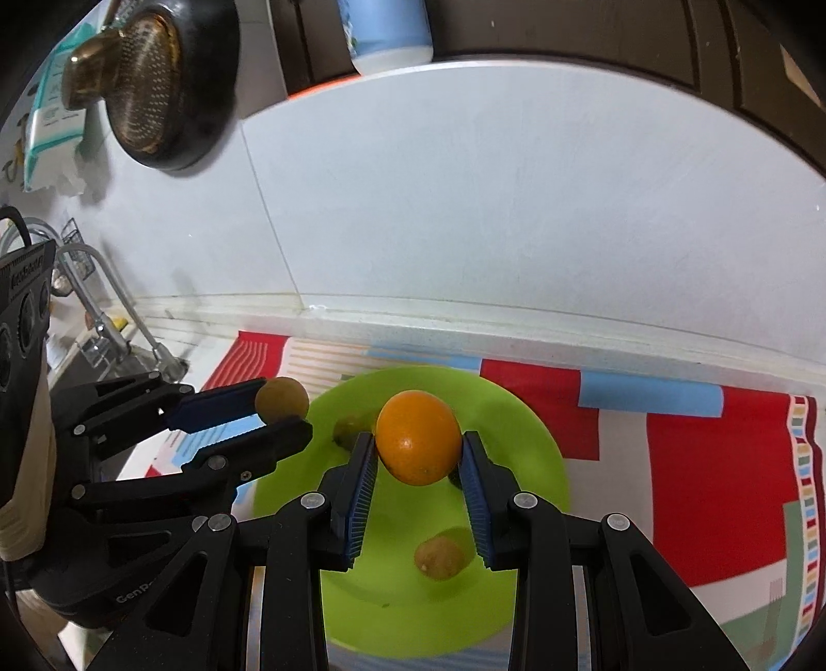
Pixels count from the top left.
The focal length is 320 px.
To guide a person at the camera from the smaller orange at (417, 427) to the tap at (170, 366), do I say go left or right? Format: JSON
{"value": "left"}
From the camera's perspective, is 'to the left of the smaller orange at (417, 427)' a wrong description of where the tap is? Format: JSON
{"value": "no"}
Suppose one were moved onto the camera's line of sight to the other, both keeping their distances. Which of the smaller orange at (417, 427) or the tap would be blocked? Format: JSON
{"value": "the tap"}
